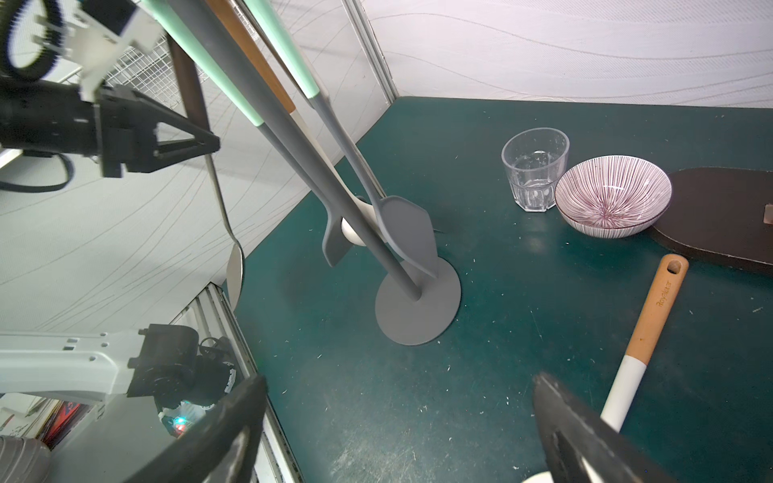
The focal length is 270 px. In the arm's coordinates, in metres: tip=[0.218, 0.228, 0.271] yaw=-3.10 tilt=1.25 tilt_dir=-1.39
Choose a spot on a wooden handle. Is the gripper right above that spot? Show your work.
Wooden handle: at (669, 275)
Where the gripper would land: (500, 470)
Offset right in the picture ≈ 0.213 m
Offset up in the picture ≈ 0.142 m
Picture right, in the arm's axes = (cos(yaw), sin(yaw)) = (cos(-3.10), sin(-3.10)) = (-0.999, -0.042)
Picture up, in the arm's axes = (-sin(yaw), cos(yaw)) = (0.042, -0.999)
Move = offset right * picture right + offset up * picture up = 0.213 * (-0.999, -0.042) + 0.142 * (0.042, -0.999) = (-0.207, -0.151) m
Target = tip + move = (0.218, 0.228) + (-0.207, -0.151) = (0.011, 0.077) m
Distance to move = sqrt((-0.207)^2 + (-0.151)^2) = 0.256 m
Lined up (within 0.02 m)? 0.256 >= 0.02, so no
